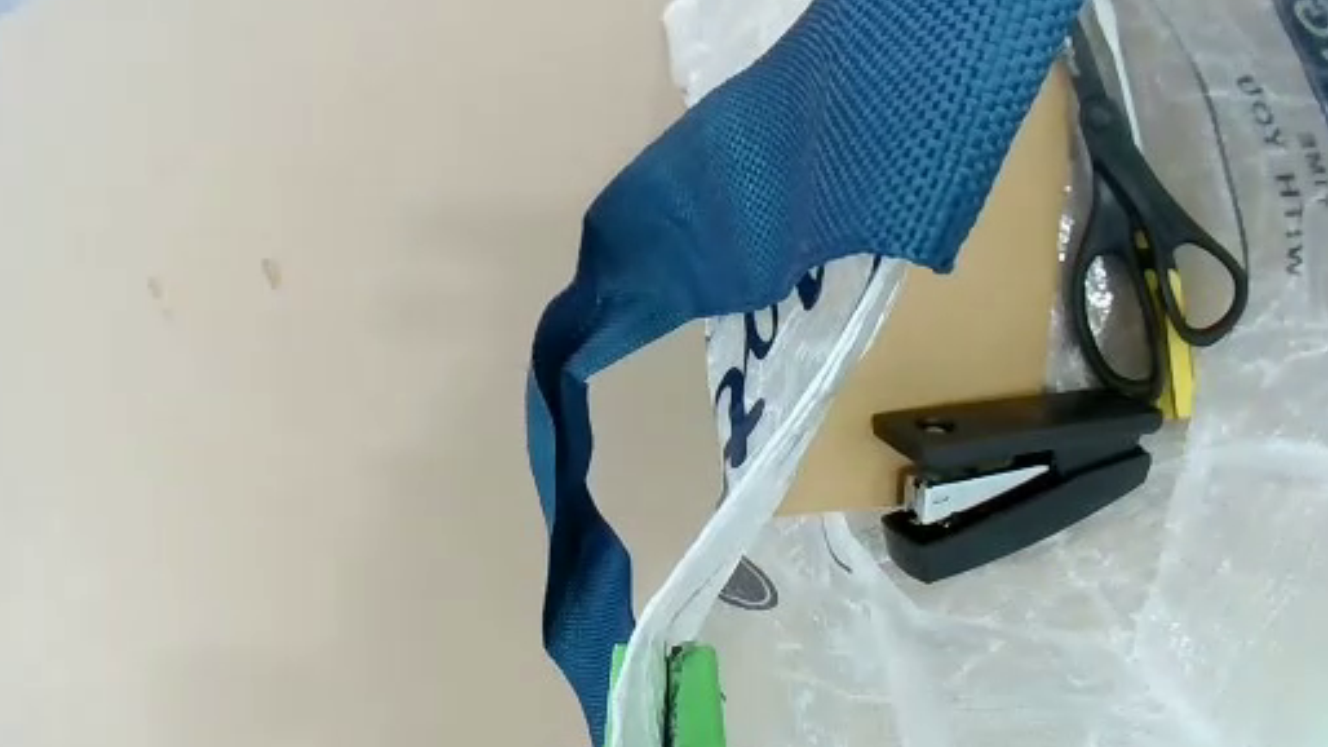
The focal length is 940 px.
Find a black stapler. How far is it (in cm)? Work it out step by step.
Pixel: (1008, 469)
Edge pixels: (1014, 400), (1029, 544)
Apparent size = √((1029 - 1014)² + (544 - 400)²) = 145 px
Real size ≈ 5.3 cm
Depth = focal length · real size / apparent size = 940 · 5.3 / 145 = 34.4 cm
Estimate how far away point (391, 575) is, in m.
0.384
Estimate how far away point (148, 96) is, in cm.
33.6
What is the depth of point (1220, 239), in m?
0.303
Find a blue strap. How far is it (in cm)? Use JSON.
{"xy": [843, 112], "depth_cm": 10.7}
